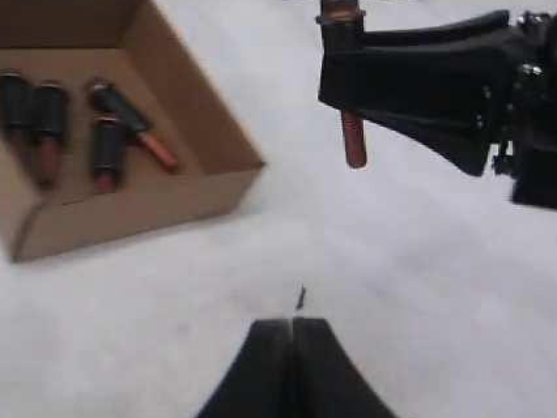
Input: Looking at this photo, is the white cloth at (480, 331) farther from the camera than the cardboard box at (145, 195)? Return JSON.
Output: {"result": true}
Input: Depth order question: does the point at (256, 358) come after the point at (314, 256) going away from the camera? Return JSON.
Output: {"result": false}
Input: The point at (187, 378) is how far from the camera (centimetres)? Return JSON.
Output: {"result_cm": 34.5}
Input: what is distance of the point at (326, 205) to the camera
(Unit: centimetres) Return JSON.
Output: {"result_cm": 47.9}
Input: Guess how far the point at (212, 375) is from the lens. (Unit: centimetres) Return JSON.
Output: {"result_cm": 35.2}
